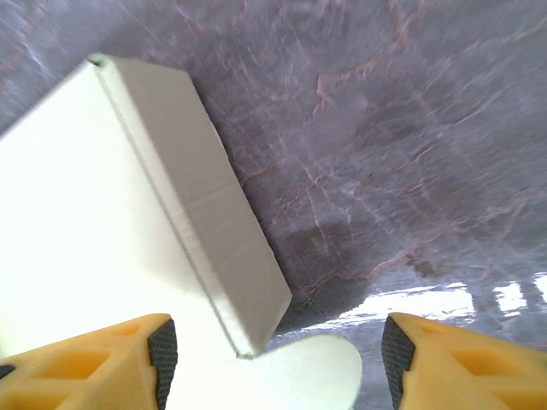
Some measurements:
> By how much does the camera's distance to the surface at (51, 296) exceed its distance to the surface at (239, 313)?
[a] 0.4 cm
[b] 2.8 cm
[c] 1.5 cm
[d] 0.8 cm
b
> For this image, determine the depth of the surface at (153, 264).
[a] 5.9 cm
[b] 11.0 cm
b
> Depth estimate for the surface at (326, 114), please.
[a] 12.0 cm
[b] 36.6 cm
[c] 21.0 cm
a
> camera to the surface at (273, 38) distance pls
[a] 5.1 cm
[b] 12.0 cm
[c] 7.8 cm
b
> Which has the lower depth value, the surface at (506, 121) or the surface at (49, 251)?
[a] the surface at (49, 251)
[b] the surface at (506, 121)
b
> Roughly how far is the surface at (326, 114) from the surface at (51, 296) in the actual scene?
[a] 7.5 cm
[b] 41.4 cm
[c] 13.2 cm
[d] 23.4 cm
c
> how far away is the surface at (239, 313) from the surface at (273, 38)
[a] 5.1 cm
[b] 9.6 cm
b
